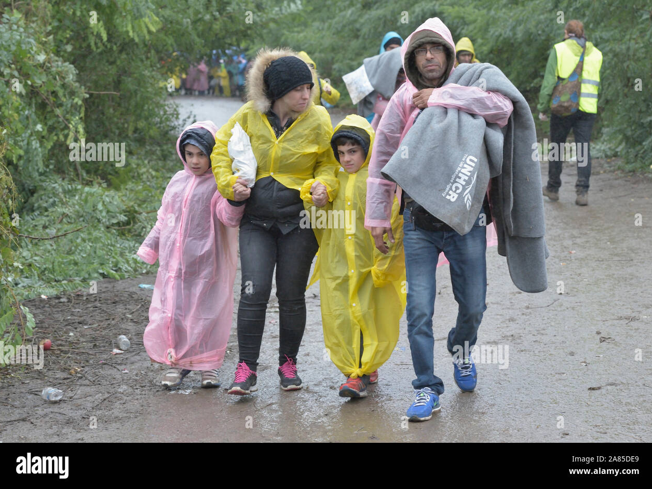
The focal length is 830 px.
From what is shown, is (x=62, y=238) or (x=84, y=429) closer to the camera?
(x=84, y=429)

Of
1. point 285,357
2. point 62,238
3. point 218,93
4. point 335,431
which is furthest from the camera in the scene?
point 218,93

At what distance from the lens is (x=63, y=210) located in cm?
917

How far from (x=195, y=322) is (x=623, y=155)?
29.4 ft

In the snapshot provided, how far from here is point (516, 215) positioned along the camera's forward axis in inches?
177

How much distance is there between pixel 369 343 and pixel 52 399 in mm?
1870

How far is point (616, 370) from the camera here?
500 centimetres

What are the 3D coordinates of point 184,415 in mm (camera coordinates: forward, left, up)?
(4630, 787, -949)

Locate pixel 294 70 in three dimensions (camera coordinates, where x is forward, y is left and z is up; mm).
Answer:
(4746, 182, 987)

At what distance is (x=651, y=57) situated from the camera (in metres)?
11.2

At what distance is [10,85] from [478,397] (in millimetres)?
5588

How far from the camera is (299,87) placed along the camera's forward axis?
4754mm

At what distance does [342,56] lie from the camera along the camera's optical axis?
21593mm

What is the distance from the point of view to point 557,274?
24.6 ft

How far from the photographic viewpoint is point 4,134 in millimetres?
5520

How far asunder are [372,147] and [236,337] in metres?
2.26

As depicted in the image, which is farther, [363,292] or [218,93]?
[218,93]

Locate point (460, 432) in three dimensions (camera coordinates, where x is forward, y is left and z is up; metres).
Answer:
(4.23, -0.68, -0.95)

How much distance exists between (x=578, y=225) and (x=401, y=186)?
18.8 feet

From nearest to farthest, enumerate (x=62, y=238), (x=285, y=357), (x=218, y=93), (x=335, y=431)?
(x=335, y=431) → (x=285, y=357) → (x=62, y=238) → (x=218, y=93)

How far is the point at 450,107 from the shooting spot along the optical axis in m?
4.24

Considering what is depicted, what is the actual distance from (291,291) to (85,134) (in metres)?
7.56

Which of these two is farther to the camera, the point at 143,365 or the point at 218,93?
the point at 218,93
